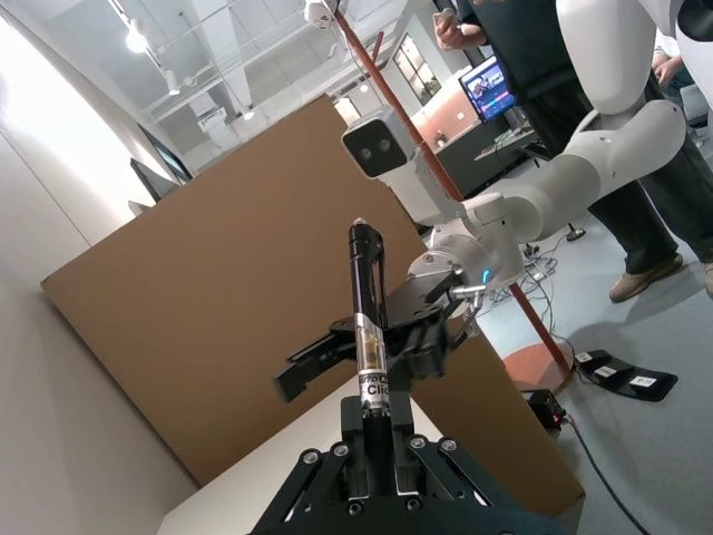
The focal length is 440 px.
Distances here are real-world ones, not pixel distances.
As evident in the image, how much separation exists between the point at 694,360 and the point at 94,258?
164.3 cm

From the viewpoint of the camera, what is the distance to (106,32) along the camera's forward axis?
291.6cm

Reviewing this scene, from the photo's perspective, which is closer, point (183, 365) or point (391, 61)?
point (183, 365)

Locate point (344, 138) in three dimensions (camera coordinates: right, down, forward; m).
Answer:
(-0.010, -0.095, 0.338)

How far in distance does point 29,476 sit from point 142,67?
11.598ft

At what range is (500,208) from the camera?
0.42m

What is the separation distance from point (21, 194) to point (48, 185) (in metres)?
0.09

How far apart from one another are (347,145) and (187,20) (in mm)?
3693

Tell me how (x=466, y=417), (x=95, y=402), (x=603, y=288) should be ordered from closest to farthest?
(x=95, y=402) < (x=466, y=417) < (x=603, y=288)

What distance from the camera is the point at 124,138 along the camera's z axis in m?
2.44

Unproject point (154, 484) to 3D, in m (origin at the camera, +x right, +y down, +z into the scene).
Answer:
(-0.403, 0.439, 0.858)

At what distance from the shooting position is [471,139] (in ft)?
14.24

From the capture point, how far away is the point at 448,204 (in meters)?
0.37

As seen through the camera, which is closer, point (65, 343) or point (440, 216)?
point (440, 216)

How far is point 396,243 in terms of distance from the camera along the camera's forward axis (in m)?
0.91

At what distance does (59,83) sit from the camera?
6.313 ft

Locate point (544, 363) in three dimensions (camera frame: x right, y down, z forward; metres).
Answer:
(0.720, 0.395, 1.693)

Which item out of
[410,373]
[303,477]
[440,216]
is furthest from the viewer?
[440,216]

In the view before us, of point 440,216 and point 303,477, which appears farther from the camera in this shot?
point 440,216

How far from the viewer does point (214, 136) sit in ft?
14.58

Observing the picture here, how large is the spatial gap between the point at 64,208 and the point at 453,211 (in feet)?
3.86

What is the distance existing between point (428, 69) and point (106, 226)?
4402 mm

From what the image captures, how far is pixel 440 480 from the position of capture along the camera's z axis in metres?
0.15
